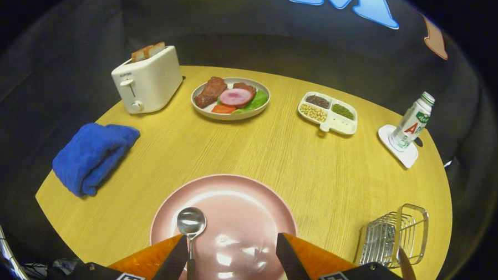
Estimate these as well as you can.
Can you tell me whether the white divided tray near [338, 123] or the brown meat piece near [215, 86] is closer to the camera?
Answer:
It's the white divided tray.
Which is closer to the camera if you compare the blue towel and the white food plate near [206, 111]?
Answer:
The blue towel is in front.
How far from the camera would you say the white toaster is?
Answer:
Its depth is about 35.2 centimeters.
